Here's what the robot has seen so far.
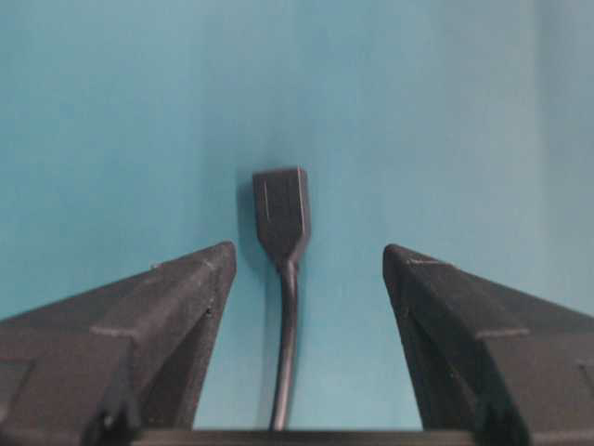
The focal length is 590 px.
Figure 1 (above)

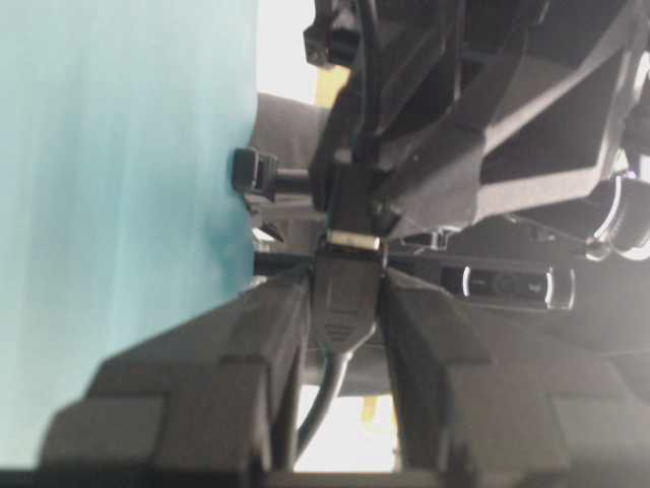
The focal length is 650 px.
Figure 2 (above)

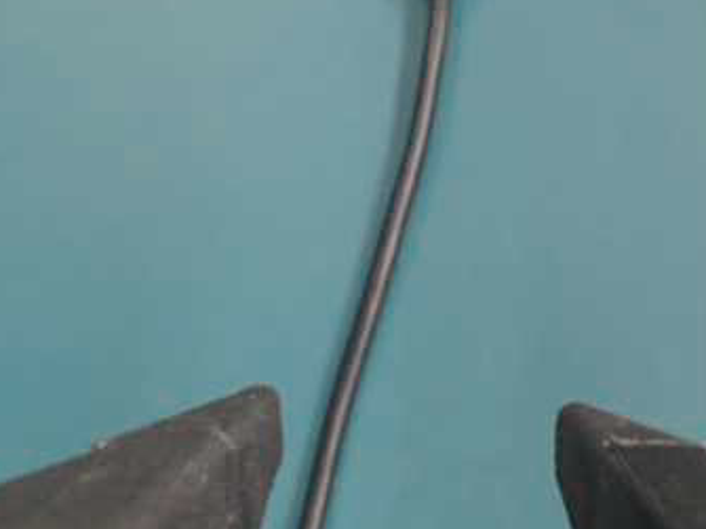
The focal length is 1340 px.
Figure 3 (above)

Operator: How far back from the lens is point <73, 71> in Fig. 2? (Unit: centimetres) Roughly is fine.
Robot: Roughly 33 centimetres from the viewpoint.
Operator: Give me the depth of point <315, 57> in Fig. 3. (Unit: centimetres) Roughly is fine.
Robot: Maybe 34 centimetres.
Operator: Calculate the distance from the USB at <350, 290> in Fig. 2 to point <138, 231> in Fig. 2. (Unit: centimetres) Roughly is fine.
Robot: Best guess: 27 centimetres.
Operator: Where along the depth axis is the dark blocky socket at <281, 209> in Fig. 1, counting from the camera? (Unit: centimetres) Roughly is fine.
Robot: Looks like 20 centimetres.
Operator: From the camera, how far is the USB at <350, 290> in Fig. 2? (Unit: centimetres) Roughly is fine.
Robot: About 16 centimetres from the camera.
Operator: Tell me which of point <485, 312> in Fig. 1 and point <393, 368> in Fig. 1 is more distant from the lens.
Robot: It's point <393, 368> in Fig. 1.
